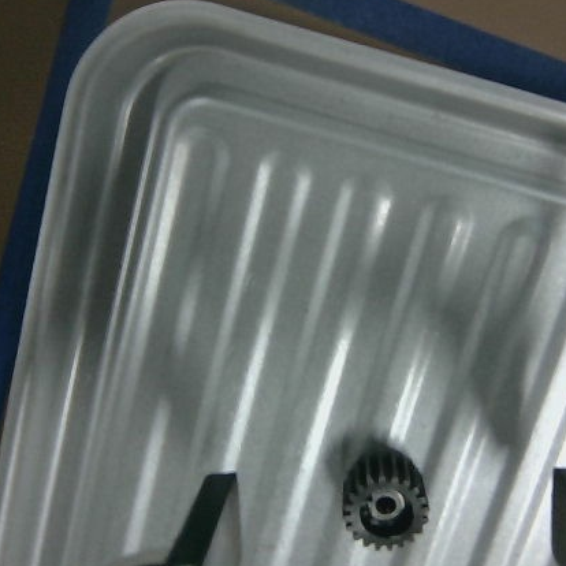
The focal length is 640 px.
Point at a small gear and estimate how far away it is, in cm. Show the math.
Position in the image: (384, 488)
Endpoints: (341, 506), (425, 492)
Span in the image = sqrt((425 - 341)**2 + (506 - 492)**2) = 85 px
Real span ~ 2.1 cm
Distance = focal length * real span / span in the image = 640 * 2.1 / 85 = 15.8 cm
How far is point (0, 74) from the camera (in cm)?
15.3
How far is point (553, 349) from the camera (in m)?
0.16
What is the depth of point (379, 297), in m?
0.16
